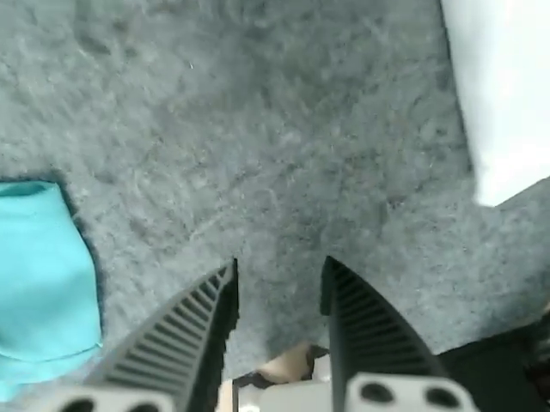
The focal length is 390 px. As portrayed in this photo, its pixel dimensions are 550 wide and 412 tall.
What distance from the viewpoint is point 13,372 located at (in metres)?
0.20

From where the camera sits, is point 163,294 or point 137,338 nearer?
point 137,338

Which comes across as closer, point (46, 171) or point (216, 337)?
point (216, 337)

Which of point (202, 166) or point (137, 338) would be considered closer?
point (137, 338)

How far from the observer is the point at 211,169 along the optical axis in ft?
0.59

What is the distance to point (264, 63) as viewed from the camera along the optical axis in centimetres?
15.8

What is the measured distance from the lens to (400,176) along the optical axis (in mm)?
186

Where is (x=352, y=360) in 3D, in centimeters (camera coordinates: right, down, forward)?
(1.7, 3.4, 8.5)

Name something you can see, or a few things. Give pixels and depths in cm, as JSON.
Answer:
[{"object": "teal shirt", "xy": [39, 274], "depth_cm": 19.2}]

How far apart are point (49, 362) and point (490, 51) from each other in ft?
0.84

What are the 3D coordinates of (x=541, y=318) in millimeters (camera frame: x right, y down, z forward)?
(168, 69, 242)

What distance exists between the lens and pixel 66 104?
16.1cm

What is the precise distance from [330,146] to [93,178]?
110mm

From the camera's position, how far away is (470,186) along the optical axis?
0.19 m

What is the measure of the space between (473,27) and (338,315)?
0.13m

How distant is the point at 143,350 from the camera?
0.09 m

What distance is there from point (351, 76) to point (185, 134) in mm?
75

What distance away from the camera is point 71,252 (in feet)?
0.62
